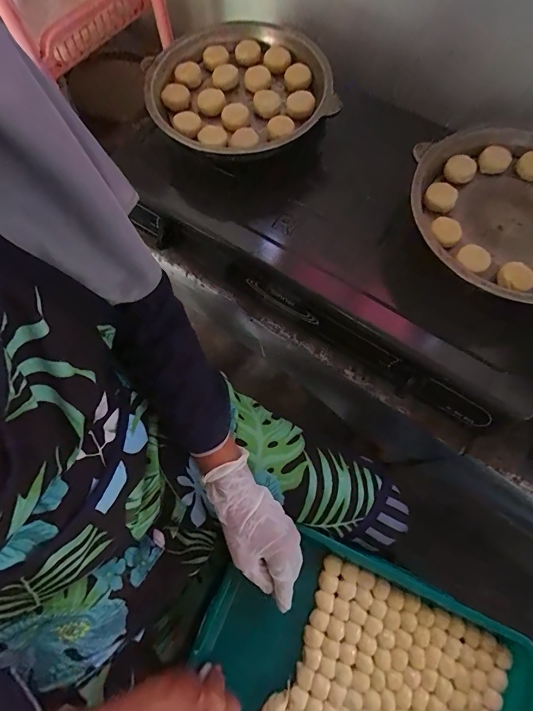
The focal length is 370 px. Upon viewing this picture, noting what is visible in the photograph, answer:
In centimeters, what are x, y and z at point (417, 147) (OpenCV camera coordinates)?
(18.7, -25.8, 46.2)

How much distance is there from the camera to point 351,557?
444mm

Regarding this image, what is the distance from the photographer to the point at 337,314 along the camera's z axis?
0.49 meters

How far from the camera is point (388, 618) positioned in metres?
0.44

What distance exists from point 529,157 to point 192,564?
2.186ft

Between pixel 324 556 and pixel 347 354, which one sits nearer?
pixel 324 556

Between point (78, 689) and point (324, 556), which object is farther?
point (324, 556)

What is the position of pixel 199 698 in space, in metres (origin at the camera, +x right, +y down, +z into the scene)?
(-0.063, 0.325, 0.353)

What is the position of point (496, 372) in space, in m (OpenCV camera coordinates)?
(0.280, 0.021, 0.454)

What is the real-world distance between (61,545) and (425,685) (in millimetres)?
425

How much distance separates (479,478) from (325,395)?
0.869ft

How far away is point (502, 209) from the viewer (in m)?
0.47

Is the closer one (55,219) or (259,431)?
(55,219)

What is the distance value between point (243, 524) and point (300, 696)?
0.717 feet

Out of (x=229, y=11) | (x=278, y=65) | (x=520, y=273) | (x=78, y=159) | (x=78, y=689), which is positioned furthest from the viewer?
(x=229, y=11)

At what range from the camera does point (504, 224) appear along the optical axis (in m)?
0.47

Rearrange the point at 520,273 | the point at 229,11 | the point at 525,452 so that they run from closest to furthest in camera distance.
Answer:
the point at 520,273, the point at 525,452, the point at 229,11

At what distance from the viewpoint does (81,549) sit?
32.8 centimetres

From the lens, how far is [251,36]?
55.7 cm

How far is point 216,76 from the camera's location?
1.852 feet

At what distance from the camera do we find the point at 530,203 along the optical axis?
1.468 feet

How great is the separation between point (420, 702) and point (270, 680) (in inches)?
6.61

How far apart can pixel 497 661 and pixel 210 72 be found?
34.06 inches
